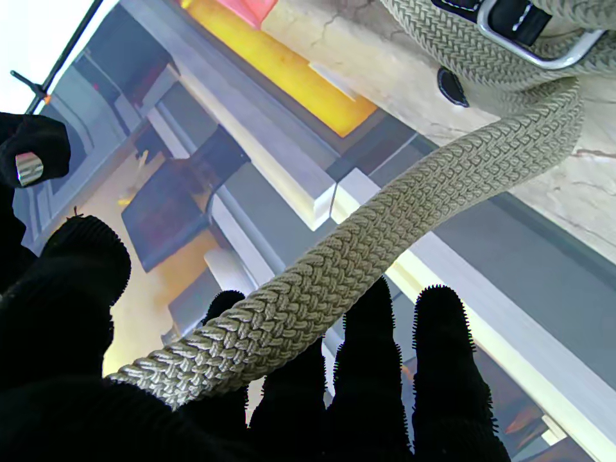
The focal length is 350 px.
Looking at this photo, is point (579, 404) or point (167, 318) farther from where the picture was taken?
The more distant is point (167, 318).
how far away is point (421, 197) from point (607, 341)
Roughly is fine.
Best guess: 12 inches.
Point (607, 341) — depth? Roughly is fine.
Roughly 12 inches.
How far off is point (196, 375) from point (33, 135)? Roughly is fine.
Straight line: 5 inches.
